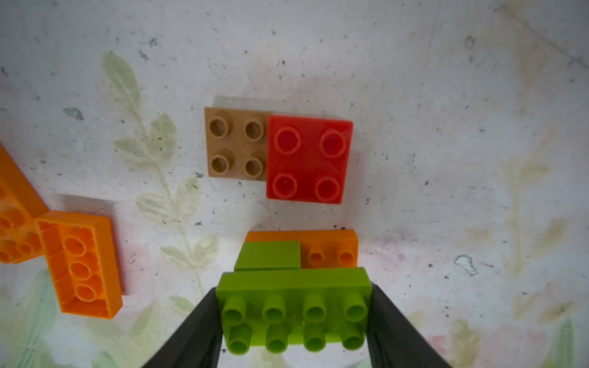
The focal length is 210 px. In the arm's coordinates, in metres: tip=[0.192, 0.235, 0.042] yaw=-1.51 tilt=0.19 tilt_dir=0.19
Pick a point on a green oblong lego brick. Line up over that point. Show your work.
Green oblong lego brick: pixel (295, 314)
Going straight down, the gripper lands at: (293, 297)
Error right in the image ≈ 0.001 m
Error up in the image ≈ 0.002 m
Image right, in the arm's axes = (cos(yaw), sin(yaw)) = (cos(-1.51), sin(-1.51)) = (0.061, -0.998)
Image up, in the arm's axes = (-sin(yaw), cos(yaw)) = (0.998, 0.061)
Move = error right * image right + error up * image up = 0.001 * (0.061, -0.998) + 0.002 * (0.998, 0.061) = (0.002, -0.001) m
Goal = tip + move = (0.192, 0.235) + (0.002, -0.001) = (0.194, 0.234) m
Length of the move = sqrt(0.002^2 + (-0.001)^2) = 0.002 m
Already lined up (within 0.02 m)? 0.002 < 0.02, so yes
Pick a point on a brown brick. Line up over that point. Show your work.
Brown brick: pixel (236, 141)
Going straight down, the gripper lands at: (293, 297)
Error right in the image ≈ -0.028 m
Error up in the image ≈ 0.065 m
Image right, in the arm's axes = (cos(yaw), sin(yaw)) = (cos(-1.51), sin(-1.51)) = (0.061, -0.998)
Image up, in the arm's axes = (-sin(yaw), cos(yaw)) = (0.998, 0.061)
Move = error right * image right + error up * image up = -0.028 * (0.061, -0.998) + 0.065 * (0.998, 0.061) = (0.063, 0.032) m
Goal = tip + move = (0.192, 0.235) + (0.063, 0.032) = (0.255, 0.267) m
Length of the move = sqrt(0.063^2 + 0.032^2) = 0.071 m
Already lined up (within 0.02 m)? 0.071 >= 0.02, so no
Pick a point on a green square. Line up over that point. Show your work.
Green square: pixel (268, 256)
Going straight down, the gripper lands at: (293, 297)
Error right in the image ≈ -0.012 m
Error up in the image ≈ 0.014 m
Image right, in the arm's axes = (cos(yaw), sin(yaw)) = (cos(-1.51), sin(-1.51)) = (0.061, -0.998)
Image up, in the arm's axes = (-sin(yaw), cos(yaw)) = (0.998, 0.061)
Move = error right * image right + error up * image up = -0.012 * (0.061, -0.998) + 0.014 * (0.998, 0.061) = (0.013, 0.013) m
Goal = tip + move = (0.192, 0.235) + (0.013, 0.013) = (0.205, 0.248) m
Length of the move = sqrt(0.013^2 + 0.013^2) = 0.018 m
Already lined up (within 0.02 m)? 0.018 < 0.02, so yes
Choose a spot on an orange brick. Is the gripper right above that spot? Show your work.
Orange brick: pixel (331, 247)
Going straight down, the gripper lands at: (293, 297)
Error right in the image ≈ 0.020 m
Error up in the image ≈ 0.012 m
Image right, in the arm's axes = (cos(yaw), sin(yaw)) = (cos(-1.51), sin(-1.51)) = (0.061, -0.998)
Image up, in the arm's axes = (-sin(yaw), cos(yaw)) = (0.998, 0.061)
Move = error right * image right + error up * image up = 0.020 * (0.061, -0.998) + 0.012 * (0.998, 0.061) = (0.013, -0.019) m
Goal = tip + move = (0.192, 0.235) + (0.013, -0.019) = (0.205, 0.216) m
Length of the move = sqrt(0.013^2 + (-0.019)^2) = 0.023 m
Lined up (within 0.02 m)? 0.023 >= 0.02, so no
